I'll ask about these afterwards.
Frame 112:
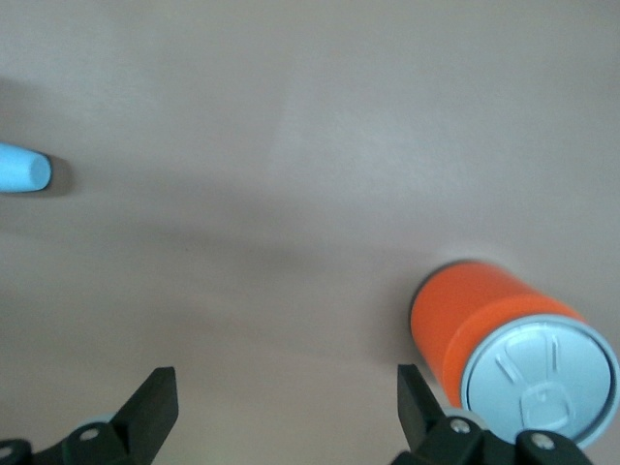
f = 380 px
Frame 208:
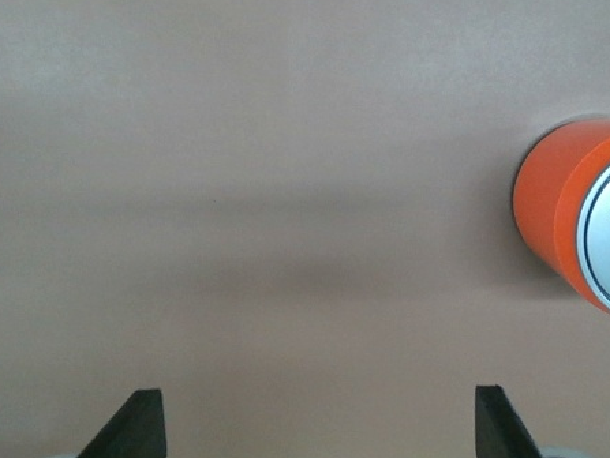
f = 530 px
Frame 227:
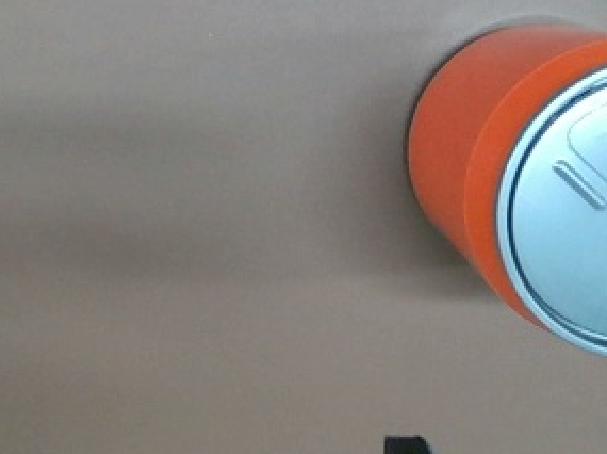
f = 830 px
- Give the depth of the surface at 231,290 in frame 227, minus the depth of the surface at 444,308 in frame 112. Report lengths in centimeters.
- 18.9 cm
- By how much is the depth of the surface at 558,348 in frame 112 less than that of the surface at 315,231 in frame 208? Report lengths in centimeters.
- 27.8 cm
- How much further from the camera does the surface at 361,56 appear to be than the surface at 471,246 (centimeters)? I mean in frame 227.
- 12.8 cm
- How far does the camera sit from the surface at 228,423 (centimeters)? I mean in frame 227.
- 70.2 cm
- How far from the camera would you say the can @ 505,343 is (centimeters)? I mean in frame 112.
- 38.4 cm
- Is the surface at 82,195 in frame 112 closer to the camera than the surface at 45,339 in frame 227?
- yes
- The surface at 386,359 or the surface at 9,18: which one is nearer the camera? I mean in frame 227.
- the surface at 9,18
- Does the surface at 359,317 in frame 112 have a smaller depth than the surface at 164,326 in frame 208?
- yes
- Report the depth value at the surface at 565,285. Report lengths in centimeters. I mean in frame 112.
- 57.6 cm
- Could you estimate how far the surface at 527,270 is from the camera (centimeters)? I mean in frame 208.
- 62.5 cm
